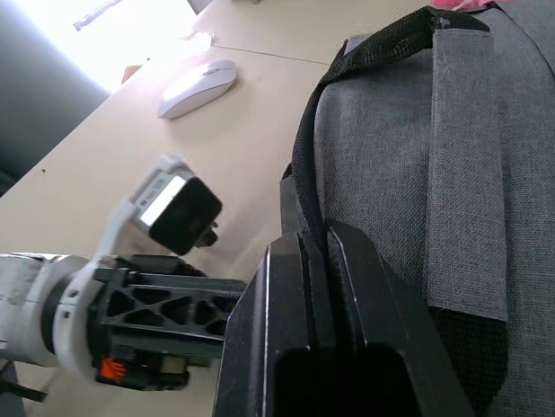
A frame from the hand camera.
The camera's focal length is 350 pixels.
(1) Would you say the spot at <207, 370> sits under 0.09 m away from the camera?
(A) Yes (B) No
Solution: (B) No
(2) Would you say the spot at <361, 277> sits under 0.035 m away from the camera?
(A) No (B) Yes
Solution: (A) No
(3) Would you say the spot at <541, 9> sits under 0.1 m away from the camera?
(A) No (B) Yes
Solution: (A) No
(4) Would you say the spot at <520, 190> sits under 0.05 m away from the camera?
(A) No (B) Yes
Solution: (A) No
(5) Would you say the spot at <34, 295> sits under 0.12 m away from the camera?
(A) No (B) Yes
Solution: (A) No
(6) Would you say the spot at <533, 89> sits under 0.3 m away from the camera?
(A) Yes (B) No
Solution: (A) Yes
